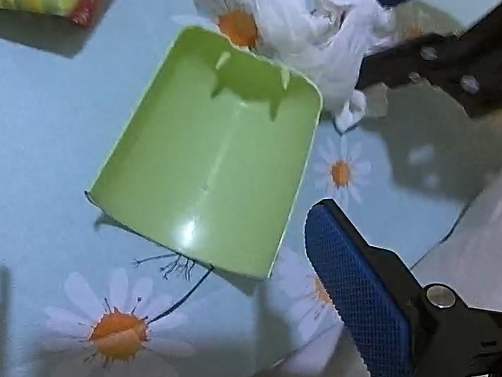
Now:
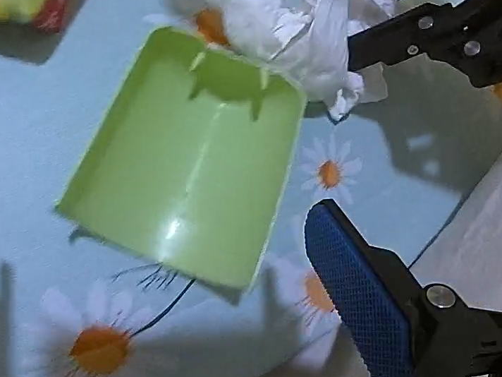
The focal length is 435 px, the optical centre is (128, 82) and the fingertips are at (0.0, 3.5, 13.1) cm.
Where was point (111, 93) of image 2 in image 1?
[142, 87]
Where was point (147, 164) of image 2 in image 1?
[172, 157]
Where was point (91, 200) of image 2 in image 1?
[117, 189]
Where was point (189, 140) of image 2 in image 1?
[211, 135]
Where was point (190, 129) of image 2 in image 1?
[212, 125]
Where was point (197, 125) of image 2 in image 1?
[219, 122]
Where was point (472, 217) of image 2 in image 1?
[474, 224]
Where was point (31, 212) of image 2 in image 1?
[58, 199]
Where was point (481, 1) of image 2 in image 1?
[480, 32]
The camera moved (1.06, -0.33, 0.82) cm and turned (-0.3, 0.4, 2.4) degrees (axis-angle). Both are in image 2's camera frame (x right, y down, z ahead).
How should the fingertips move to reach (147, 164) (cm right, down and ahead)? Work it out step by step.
In image 1: (172, 157)
Lens distortion: small
Corrected for the turn = (172, 157) rotated by (0.3, -0.4, -2.4) degrees = (172, 153)
Shift in x = 172 - 147 = 25 px
Pixels from centre = 172 - 128 = 44 px
Depth = (focal length * move right - pixels from centre * move ahead) / shift = (435 * 1.06 - 44 * 0.82) / 25 = (461.1 - 36.08) / 25 = 425.02 / 25 = 17.0 cm
Right of the camera = (x - centre x) * depth / focal length = (147 - 128) * 17.0 / 435 = 0.7 cm
Down from the camera = (y - centre y) * depth / focal length = (164 - 82) * 17.0 / 435 = 3.2 cm
From the fingertips = (right, down, depth) - fingertips = (0.7, 3.2, 17.0) - (0.0, 3.5, 13.1) = (0.7, -0.3, 3.9) cm
Would the fingertips close on that exact spot? no
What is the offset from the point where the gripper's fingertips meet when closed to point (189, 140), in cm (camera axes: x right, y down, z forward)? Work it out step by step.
In image 1: (211, 135)
Lens distortion: small
Corrected for the turn = (211, 135) rotated by (0.3, -0.4, -2.4) degrees = (210, 129)
Shift in x = 210 - 189 = 21 px
Pixels from centre = 210 - 128 = 82 px
Depth = (focal length * move right - pixels from centre * move ahead) / shift = (435 * 1.06 - 82 * 0.82) / 21 = (461.1 - 67.24) / 21 = 393.86 / 21 = 18.8 cm
Right of the camera = (x - centre x) * depth / focal length = (189 - 128) * 18.8 / 435 = 2.6 cm
Down from the camera = (y - centre y) * depth / focal length = (140 - 82) * 18.8 / 435 = 2.5 cm
From the fingertips = (right, down, depth) - fingertips = (2.6, 2.5, 18.8) - (0.0, 3.5, 13.1) = (2.6, -1.0, 5.7) cm
Would the fingertips close on that exact spot? no
